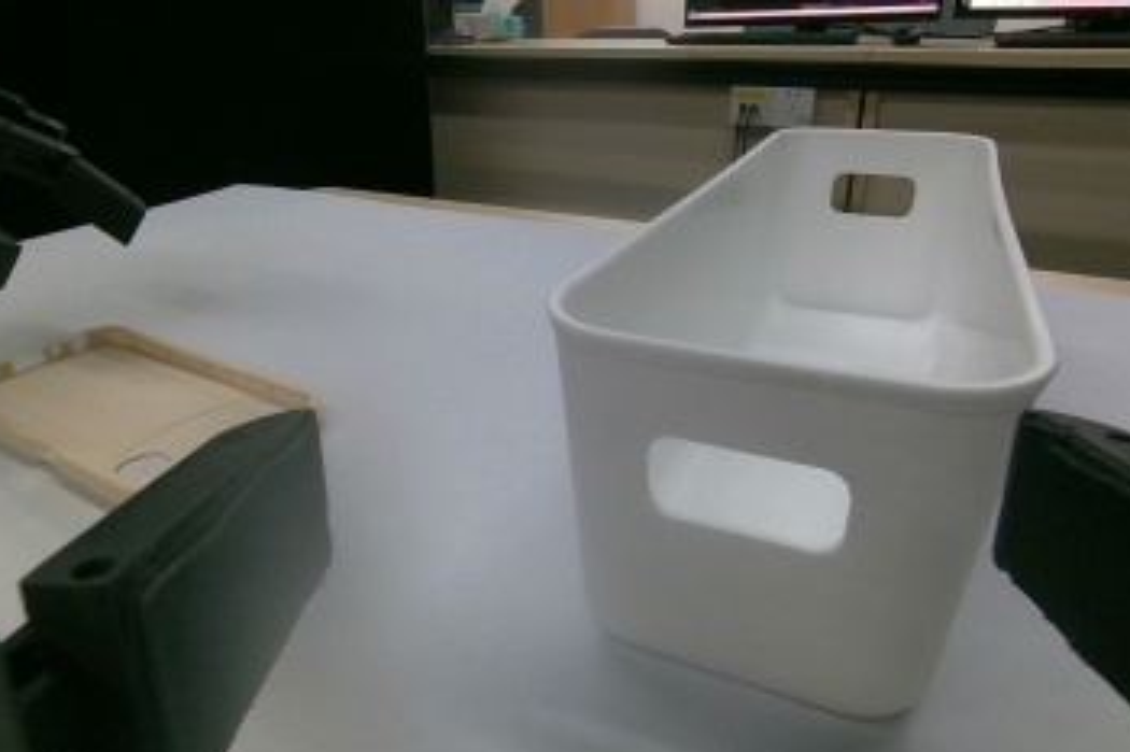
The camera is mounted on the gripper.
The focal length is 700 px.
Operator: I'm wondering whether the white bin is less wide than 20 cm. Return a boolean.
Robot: True
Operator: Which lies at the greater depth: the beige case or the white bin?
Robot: The beige case.
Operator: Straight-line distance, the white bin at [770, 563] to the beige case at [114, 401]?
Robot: 30.1 cm.
